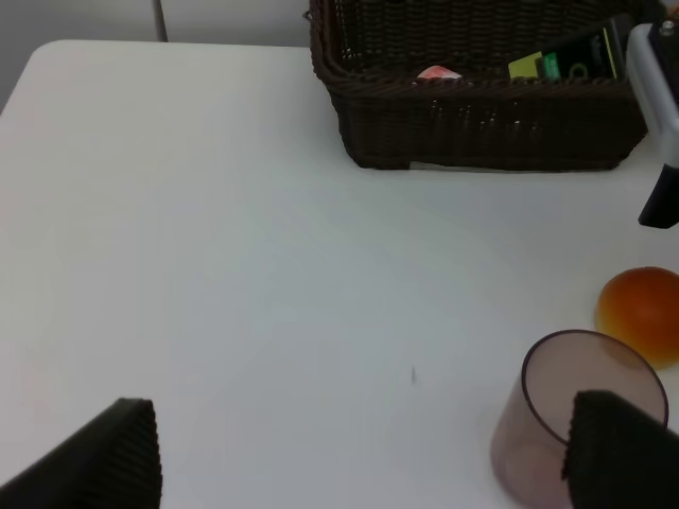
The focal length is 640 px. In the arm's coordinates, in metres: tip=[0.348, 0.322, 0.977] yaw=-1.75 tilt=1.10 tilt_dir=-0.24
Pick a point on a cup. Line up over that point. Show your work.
Cup: pixel (567, 363)
Going straight down, the gripper lands: below the image
Gap right in the image ~ 0.134 m
Gap up in the image ~ 0.118 m
Image right, in the arm's axes = (cos(yaw), sin(yaw)) = (cos(-1.75), sin(-1.75)) = (-0.178, -0.984)
Image up, in the arm's axes = (-sin(yaw), cos(yaw)) = (0.984, -0.178)
Move = gap right * image right + gap up * image up = 0.134 * (-0.178, -0.984) + 0.118 * (0.984, -0.178) = (0.092, -0.153) m
New position = tip + move = (0.348, 0.322) + (0.092, -0.153) = (0.440, 0.169) m
Distance to move = sqrt(0.092**2 + (-0.153)**2) = 0.179 m
Already lined up (within 0.02 m)? 0.179 >= 0.02, so no
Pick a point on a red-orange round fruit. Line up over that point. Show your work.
Red-orange round fruit: pixel (638, 308)
Going straight down, the gripper lands: below the image
Gap right in the image ~ 0.206 m
Gap up in the image ~ 0.180 m
Image right, in the arm's axes = (cos(yaw), sin(yaw)) = (cos(-1.75), sin(-1.75)) = (-0.178, -0.984)
Image up, in the arm's axes = (-sin(yaw), cos(yaw)) = (0.984, -0.178)
Move = gap right * image right + gap up * image up = 0.206 * (-0.178, -0.984) + 0.180 * (0.984, -0.178) = (0.140, -0.235) m
New position = tip + move = (0.348, 0.322) + (0.140, -0.235) = (0.488, 0.087) m
Distance to move = sqrt(0.140**2 + (-0.235)**2) = 0.274 m
Already lined up (within 0.02 m)? 0.274 >= 0.02, so no
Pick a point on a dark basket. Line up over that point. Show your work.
Dark basket: pixel (484, 119)
Going straight down, the gripper lands: below the image
Gap right in the image ~ 0.128 m
Gap up in the image ~ 0.341 m
Image right, in the arm's axes = (cos(yaw), sin(yaw)) = (cos(-1.75), sin(-1.75)) = (-0.178, -0.984)
Image up, in the arm's axes = (-sin(yaw), cos(yaw)) = (0.984, -0.178)
Move = gap right * image right + gap up * image up = 0.128 * (-0.178, -0.984) + 0.341 * (0.984, -0.178) = (0.313, -0.187) m
New position = tip + move = (0.348, 0.322) + (0.313, -0.187) = (0.661, 0.135) m
Distance to move = sqrt(0.313**2 + (-0.187)**2) = 0.365 m
Already lined up (within 0.02 m)? 0.365 >= 0.02, so no
